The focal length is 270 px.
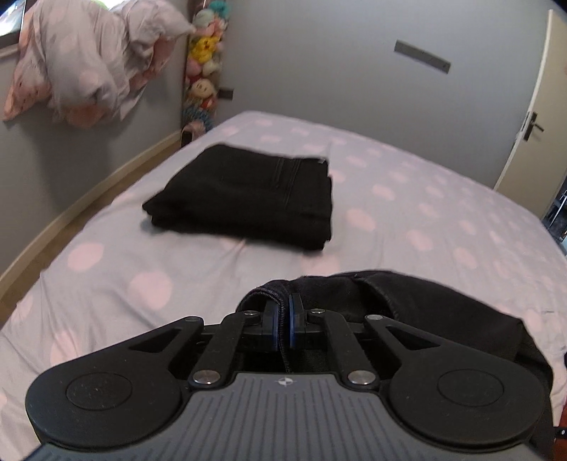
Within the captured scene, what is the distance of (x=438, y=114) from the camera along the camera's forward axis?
144.9 cm

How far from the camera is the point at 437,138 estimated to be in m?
1.539

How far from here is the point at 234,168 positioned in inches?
18.42

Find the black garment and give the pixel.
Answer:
(418, 305)

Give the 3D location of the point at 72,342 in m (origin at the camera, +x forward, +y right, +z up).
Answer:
(0.233, -0.269, -0.134)

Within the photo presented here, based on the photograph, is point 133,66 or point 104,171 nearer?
point 133,66

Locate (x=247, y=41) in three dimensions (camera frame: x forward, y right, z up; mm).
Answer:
(1429, -251, 1322)

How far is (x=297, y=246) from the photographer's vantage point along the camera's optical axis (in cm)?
43.7

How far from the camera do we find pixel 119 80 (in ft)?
2.447

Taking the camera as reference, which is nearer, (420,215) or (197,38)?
(420,215)

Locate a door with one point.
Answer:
(539, 117)

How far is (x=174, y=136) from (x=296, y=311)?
1.910 meters

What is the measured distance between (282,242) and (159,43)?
1.263 meters

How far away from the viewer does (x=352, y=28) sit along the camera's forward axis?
4.137 feet

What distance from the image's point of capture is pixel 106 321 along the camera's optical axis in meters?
0.272

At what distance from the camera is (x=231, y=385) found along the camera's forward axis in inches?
2.25

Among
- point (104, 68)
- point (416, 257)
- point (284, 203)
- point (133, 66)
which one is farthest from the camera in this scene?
point (133, 66)

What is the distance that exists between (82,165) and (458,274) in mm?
1492

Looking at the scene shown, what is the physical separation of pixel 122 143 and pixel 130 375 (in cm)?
154.3
